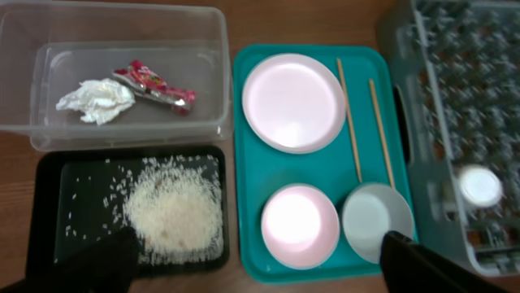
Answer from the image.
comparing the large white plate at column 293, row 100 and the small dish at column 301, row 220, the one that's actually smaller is the small dish.
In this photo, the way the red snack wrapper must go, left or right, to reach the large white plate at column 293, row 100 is right.
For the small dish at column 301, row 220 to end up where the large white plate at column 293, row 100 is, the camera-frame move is 1 centimeter left, 21 centimeters up and 5 centimeters forward.
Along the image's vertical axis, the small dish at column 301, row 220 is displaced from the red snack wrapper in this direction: down.
